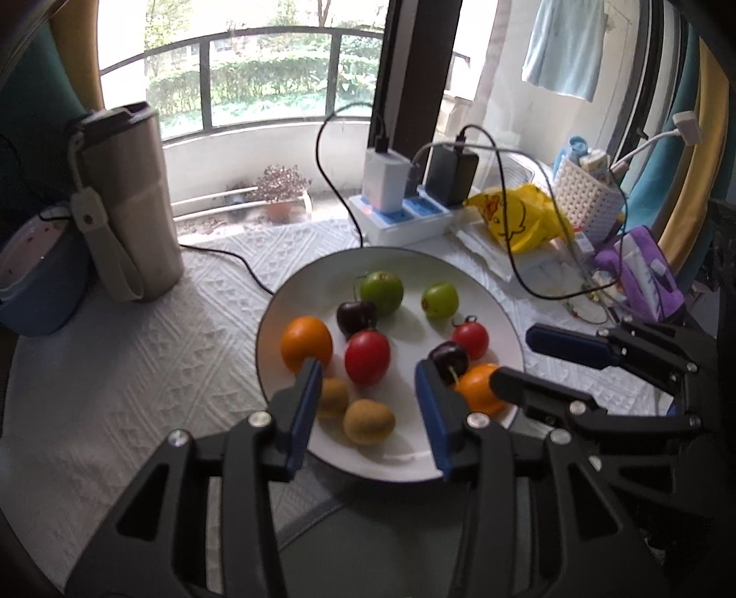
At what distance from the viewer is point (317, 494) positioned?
0.424 feet

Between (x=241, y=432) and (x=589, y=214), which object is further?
(x=589, y=214)

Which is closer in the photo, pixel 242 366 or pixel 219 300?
pixel 242 366

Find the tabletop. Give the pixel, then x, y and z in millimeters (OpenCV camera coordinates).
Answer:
(138, 368), at (-170, 54, 156)

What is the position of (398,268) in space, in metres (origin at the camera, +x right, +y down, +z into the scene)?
(0.027, -0.023, 0.231)

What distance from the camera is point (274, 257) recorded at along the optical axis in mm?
256

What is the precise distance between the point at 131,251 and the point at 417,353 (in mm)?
229

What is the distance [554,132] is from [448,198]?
1708 millimetres

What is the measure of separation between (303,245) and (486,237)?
0.194 metres

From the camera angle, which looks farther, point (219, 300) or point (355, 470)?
point (219, 300)

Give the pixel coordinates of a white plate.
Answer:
[465, 272]

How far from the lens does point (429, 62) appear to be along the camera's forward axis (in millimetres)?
248

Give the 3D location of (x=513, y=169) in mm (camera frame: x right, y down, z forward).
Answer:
(1084, -935, 1707)

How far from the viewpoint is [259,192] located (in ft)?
4.510

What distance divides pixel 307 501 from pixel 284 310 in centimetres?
12.3

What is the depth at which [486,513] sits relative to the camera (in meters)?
0.045

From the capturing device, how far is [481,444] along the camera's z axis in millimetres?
67

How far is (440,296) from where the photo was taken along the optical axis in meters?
0.202

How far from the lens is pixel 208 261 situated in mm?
241
